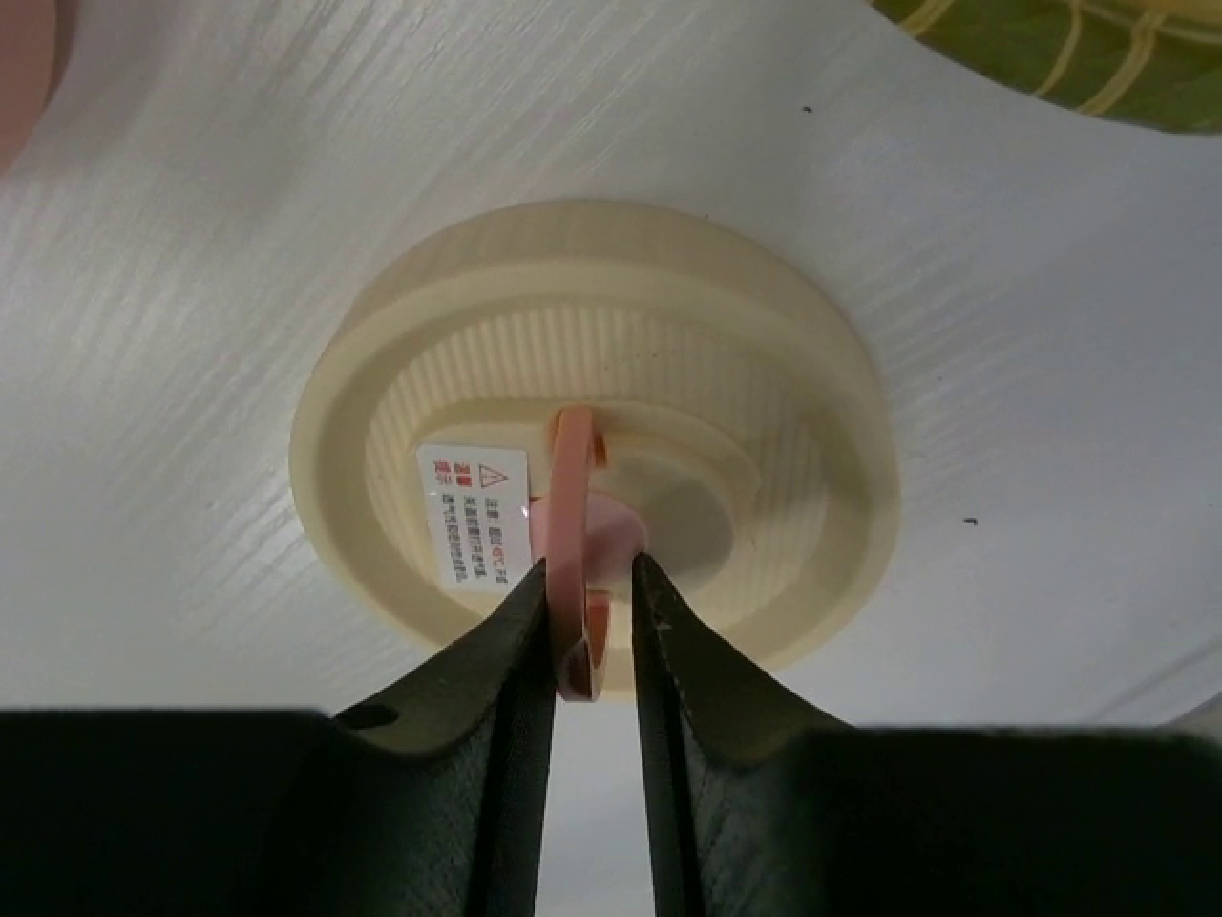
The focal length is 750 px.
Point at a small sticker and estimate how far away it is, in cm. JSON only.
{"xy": [478, 488], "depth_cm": 13.6}
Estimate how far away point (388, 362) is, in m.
0.123
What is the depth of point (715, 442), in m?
0.130
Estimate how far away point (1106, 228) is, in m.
0.114
